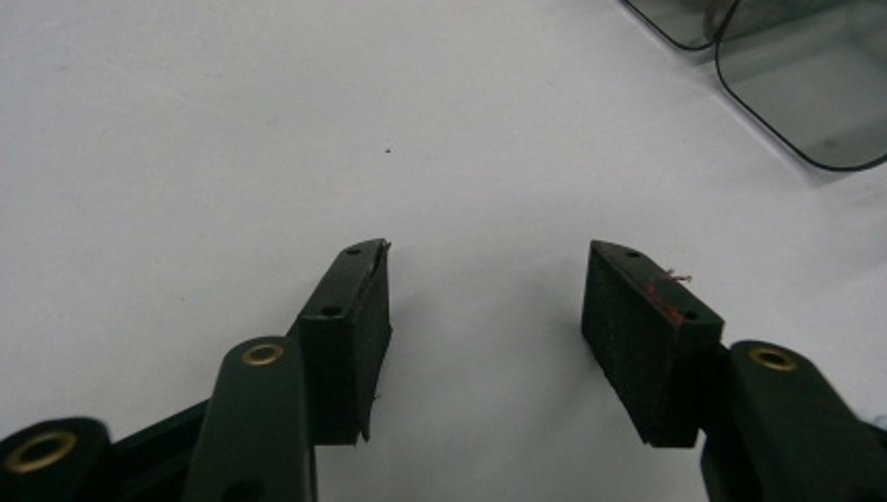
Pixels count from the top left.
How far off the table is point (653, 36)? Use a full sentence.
Point (653, 36) is 0.0 centimetres above the table.
